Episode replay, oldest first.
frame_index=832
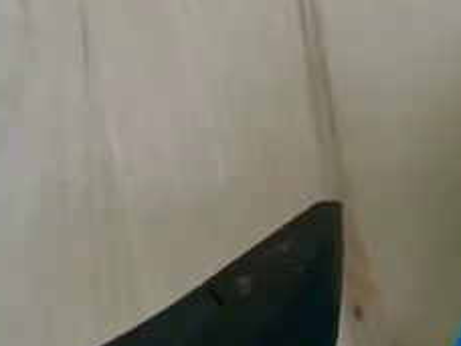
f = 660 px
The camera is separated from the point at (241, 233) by 15.7 centimeters.
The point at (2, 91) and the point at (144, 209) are 4.0 centimeters apart.
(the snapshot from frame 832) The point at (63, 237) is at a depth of 16.1 centimeters.
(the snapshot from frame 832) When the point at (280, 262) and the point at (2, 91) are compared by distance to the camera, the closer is the point at (280, 262).
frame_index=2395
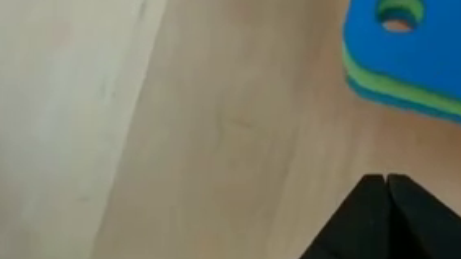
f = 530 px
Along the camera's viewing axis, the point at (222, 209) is 15.6 centimeters out.
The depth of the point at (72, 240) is 15.6 centimeters.
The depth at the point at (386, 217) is 8.1 centimeters.
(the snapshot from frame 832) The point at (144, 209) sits 15.9 centimeters from the camera.
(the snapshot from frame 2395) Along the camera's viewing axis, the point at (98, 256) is 15.6 centimeters out.
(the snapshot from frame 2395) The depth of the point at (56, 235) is 15.6 centimeters.
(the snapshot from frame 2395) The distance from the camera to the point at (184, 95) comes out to 15.6 centimeters.
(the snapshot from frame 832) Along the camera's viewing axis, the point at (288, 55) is 15.3 centimeters out.
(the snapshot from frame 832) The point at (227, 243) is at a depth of 15.8 centimeters.
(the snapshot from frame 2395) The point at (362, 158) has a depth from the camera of 15.6 centimeters.
